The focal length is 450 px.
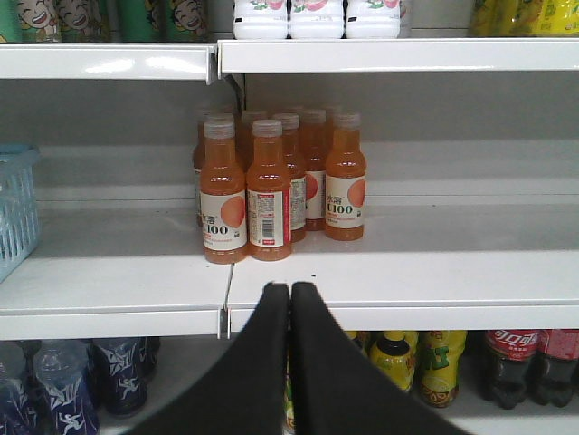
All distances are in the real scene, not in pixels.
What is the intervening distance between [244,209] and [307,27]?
0.256 metres

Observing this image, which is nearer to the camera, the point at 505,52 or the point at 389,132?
the point at 505,52

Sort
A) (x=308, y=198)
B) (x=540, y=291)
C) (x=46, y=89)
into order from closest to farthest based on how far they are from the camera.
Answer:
(x=540, y=291) < (x=308, y=198) < (x=46, y=89)

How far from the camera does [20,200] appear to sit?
623 mm

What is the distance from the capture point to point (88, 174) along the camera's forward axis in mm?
839

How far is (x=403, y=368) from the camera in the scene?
2.148 ft

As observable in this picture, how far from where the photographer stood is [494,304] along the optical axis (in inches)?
21.59

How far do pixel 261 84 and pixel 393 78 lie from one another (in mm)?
236

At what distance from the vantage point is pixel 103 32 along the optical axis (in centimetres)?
68.2

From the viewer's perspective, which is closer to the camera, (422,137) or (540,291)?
(540,291)

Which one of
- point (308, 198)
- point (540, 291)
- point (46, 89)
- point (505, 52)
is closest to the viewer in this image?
point (505, 52)

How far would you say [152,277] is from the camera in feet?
1.993

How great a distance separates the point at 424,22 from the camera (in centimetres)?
75.9

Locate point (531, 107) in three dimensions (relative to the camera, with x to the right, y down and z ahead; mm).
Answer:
(441, -173, 817)

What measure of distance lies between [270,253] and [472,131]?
0.459 meters

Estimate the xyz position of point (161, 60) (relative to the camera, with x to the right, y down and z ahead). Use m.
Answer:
(-0.122, -0.138, 0.436)

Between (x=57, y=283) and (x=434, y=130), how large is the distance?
0.666 metres

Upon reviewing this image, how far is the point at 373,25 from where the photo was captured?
1.669 feet

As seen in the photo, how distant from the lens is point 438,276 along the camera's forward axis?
60.9 centimetres

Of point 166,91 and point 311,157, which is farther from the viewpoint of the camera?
point 166,91

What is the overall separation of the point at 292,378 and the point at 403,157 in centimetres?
78.5

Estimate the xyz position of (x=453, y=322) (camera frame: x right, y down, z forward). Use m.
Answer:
(0.201, 0.145, 0.546)

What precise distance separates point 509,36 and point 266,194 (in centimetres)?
39.1
